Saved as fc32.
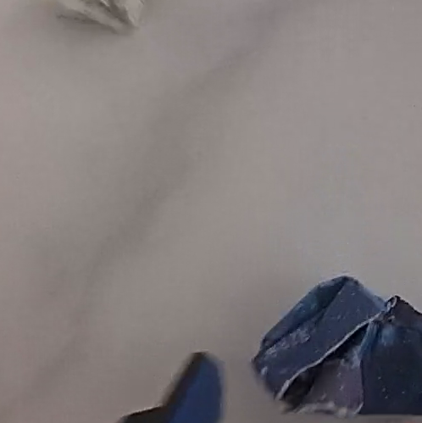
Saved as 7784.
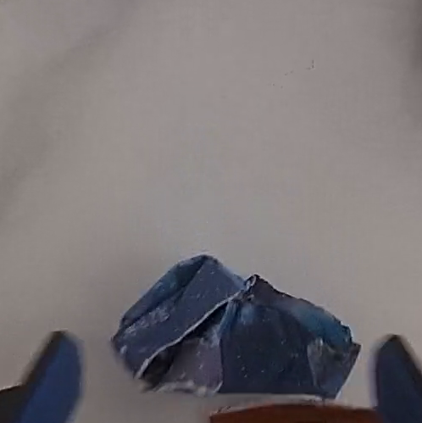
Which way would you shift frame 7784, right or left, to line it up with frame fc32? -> right
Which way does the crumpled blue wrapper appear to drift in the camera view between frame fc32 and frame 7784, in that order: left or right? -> left
